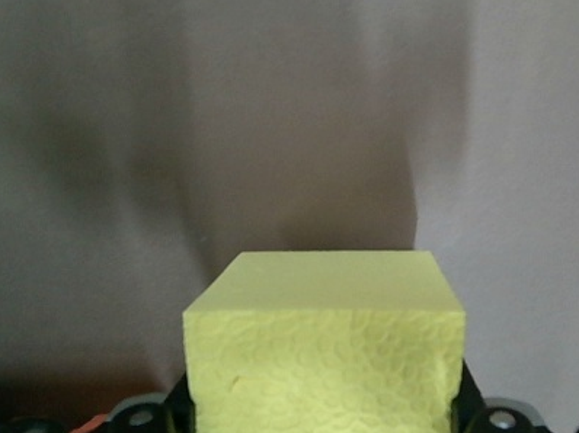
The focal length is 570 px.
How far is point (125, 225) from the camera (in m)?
0.179
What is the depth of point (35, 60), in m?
0.158
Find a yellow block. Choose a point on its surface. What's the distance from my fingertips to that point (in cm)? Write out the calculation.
Where the fingertips would meet: pixel (332, 390), depth ~ 16.4 cm
Yellow block: pixel (323, 353), depth ~ 12.4 cm
Forward = object depth - fingertip depth = 12.4 - 16.4 = -4.0 cm
Right of the fingertips ~ 0.0 cm
Down from the fingertips ~ -2.3 cm
Straight-line distance = sqrt(forward**2 + right**2 + down**2) = sqrt((-4.0)**2 + 0.0**2 + (-2.3)**2) = 4.6 cm
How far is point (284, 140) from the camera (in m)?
0.174
